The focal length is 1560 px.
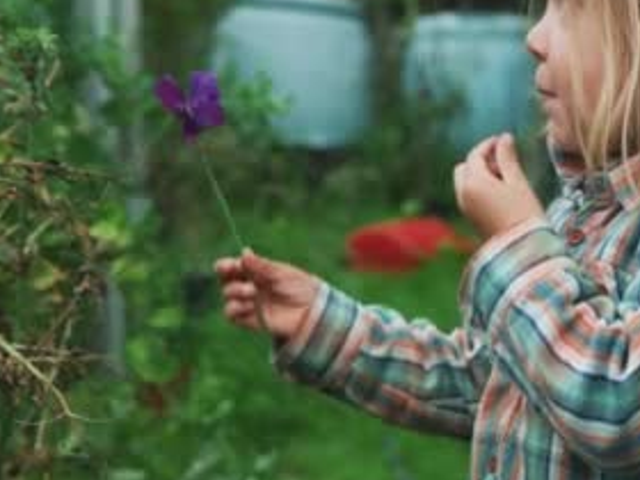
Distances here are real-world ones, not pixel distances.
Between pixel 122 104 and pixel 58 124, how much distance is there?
48cm

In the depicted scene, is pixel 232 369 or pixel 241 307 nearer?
pixel 241 307

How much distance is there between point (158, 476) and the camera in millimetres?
2710

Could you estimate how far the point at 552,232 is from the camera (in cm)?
141

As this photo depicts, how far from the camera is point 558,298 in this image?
1.35 m

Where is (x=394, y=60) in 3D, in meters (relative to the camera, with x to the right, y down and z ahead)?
(0.33, -0.80, 6.94)

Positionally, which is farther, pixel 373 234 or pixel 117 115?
pixel 373 234

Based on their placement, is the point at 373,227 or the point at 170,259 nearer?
the point at 170,259

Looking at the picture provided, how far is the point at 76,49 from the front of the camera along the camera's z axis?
2501 millimetres

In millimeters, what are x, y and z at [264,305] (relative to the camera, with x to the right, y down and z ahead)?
(-61, 71, 1711)

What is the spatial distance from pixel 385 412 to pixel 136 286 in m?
0.75

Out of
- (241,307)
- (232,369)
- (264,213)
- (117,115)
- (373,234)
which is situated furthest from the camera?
(373,234)

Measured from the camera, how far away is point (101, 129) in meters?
2.64

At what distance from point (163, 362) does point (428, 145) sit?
3976 millimetres

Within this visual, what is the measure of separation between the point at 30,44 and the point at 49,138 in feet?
1.49

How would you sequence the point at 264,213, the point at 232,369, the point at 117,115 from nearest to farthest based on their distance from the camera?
the point at 117,115, the point at 232,369, the point at 264,213

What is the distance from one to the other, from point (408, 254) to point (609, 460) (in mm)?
3737

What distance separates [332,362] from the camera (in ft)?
5.64

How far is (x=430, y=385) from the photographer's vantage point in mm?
1734

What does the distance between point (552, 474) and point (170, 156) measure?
8.13 ft

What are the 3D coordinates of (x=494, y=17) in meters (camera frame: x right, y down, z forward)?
(0.77, -0.98, 6.79)

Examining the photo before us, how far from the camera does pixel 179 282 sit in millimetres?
2813

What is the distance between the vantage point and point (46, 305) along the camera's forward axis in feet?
5.90
